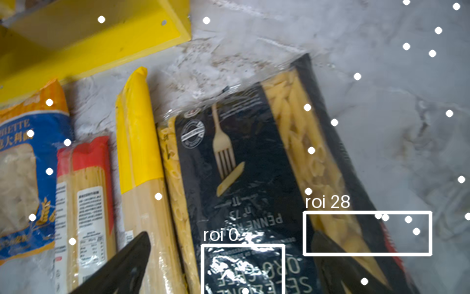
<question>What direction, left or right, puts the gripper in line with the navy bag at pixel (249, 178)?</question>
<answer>Right</answer>
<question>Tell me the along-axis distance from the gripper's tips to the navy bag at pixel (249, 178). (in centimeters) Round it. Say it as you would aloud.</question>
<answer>Six centimetres</answer>
